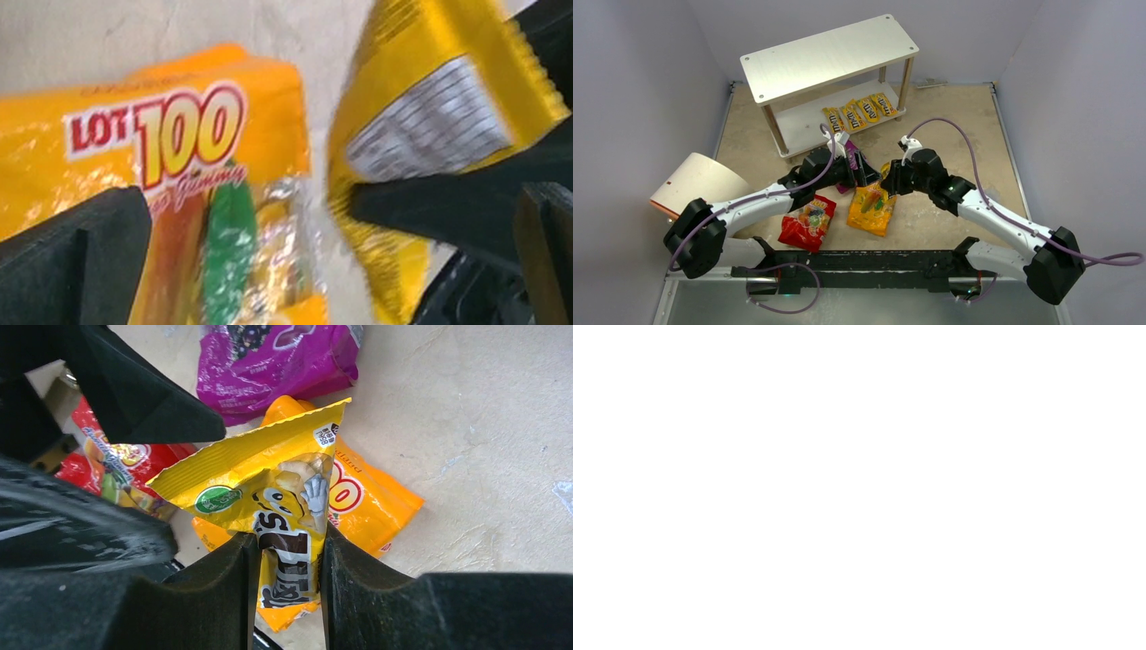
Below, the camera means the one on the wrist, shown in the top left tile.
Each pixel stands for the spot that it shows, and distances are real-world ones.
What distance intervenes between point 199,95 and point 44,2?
8.3 cm

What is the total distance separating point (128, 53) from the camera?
28.9cm

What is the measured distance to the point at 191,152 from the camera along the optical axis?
0.235 meters

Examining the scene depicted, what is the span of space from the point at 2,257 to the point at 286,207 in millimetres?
170

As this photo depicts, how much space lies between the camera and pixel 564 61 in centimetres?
18.4

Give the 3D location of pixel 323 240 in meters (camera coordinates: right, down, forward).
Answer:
(0.021, 0.041, 0.366)

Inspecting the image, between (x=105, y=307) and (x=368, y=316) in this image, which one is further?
(x=368, y=316)

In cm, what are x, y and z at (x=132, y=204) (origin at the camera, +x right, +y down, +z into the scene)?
(-3.1, 0.8, 14.5)

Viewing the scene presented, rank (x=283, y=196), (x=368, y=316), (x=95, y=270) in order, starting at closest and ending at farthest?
(x=95, y=270) → (x=283, y=196) → (x=368, y=316)

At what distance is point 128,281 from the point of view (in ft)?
0.475

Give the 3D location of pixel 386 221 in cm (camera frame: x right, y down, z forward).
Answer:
(2.8, 1.6, 18.3)

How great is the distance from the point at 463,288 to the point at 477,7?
1.083 ft

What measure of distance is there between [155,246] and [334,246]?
162 millimetres

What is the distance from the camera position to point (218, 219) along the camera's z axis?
25.0 cm

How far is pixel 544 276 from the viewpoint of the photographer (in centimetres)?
13.0

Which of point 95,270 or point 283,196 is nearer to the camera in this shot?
point 95,270

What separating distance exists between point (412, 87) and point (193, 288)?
5.07 inches

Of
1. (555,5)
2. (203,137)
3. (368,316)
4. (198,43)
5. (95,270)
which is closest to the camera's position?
(95,270)

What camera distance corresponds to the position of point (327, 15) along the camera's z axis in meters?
0.370

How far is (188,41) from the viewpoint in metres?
0.310

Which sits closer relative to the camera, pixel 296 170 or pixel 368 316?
pixel 296 170

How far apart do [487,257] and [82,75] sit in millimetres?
175

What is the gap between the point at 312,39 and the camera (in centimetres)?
36.2
